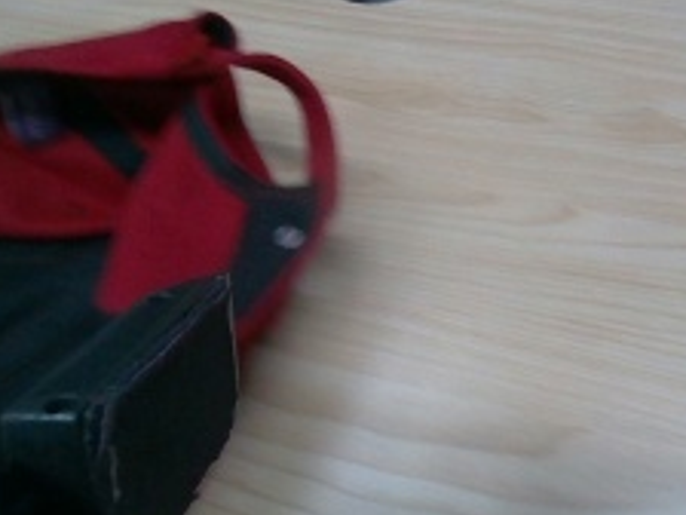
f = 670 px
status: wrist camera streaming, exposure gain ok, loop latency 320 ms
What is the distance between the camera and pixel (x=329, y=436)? Approximately 210 mm.
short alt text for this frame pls Blurry fabric item beside gripper on table
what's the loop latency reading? 320 ms
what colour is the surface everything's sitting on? Pale beige wood
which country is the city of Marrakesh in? Marrakesh is in Morocco.
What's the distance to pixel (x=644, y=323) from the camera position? About 222 mm from the camera.
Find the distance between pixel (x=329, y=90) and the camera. 335 mm.
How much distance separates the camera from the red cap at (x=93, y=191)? I'd estimate 275 mm.
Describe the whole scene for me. A red and dark grey fabric item, possibly a cap, lies on a pale wood-grain surface at the left. A dark, worn-edged gripper part pokes in at the lower left, and the right side is mostly clear. A sliver of something dark shows at the top edge, and the image is blurry.
